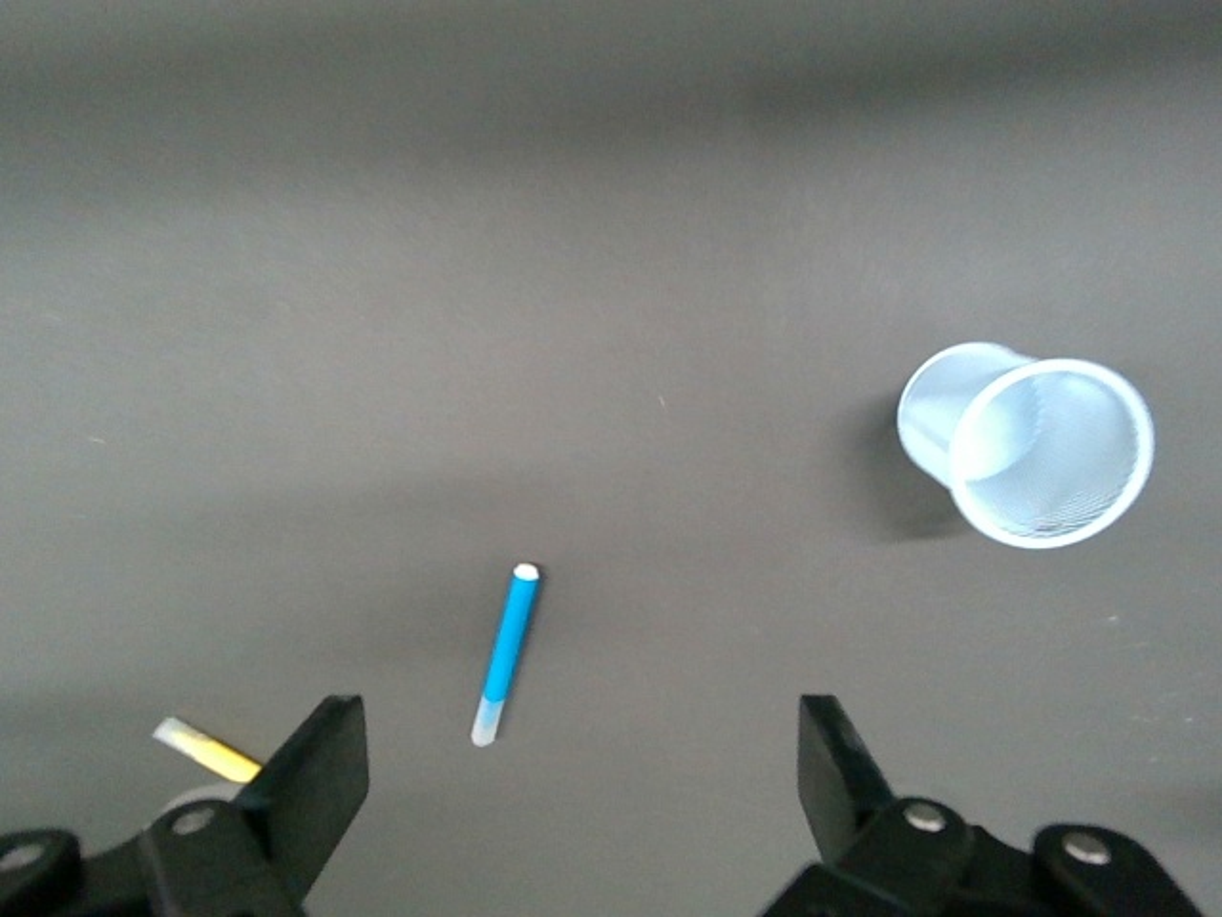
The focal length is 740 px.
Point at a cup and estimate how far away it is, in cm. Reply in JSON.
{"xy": [1037, 444], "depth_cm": 41.9}
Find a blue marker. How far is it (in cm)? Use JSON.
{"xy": [524, 583], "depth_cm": 47.0}
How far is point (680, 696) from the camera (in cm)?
49.0
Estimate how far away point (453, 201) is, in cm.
43.3
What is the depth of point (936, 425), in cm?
38.0
